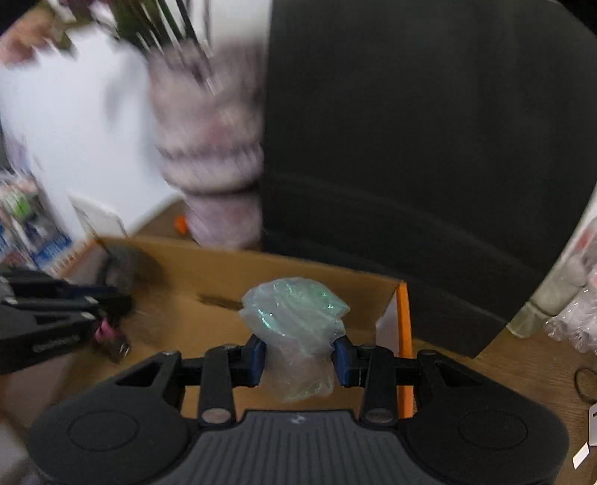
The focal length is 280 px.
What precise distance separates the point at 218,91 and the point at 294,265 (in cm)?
16.0

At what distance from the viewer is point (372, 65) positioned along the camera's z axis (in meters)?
0.138

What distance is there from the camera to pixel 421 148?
0.159m

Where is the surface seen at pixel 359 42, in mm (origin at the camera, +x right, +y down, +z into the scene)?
(39, -144, 130)

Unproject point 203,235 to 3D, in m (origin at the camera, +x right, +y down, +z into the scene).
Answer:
(-0.114, -0.039, 0.317)

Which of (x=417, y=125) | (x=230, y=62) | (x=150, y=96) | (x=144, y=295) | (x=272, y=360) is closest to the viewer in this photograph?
(x=272, y=360)

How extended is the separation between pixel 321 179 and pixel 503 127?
0.141 m

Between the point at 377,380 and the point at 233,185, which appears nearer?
the point at 377,380

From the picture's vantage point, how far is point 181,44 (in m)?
0.156

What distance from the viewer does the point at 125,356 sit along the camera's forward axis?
226mm

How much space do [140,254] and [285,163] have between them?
0.177 metres

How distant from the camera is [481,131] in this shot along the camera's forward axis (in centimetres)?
12.9

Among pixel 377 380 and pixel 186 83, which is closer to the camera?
pixel 377 380

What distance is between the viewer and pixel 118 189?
573 millimetres

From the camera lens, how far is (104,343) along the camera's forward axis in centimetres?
21.3

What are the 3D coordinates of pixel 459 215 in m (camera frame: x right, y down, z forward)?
(0.114, -0.038, 0.172)

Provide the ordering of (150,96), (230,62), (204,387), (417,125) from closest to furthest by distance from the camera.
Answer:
(204,387) < (417,125) < (230,62) < (150,96)

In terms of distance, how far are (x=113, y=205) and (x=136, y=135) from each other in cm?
31.1

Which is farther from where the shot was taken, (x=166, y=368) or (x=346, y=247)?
(x=346, y=247)

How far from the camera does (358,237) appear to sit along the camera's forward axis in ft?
0.743

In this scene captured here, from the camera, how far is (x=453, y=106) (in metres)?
0.130

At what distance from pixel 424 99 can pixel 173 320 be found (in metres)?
0.290
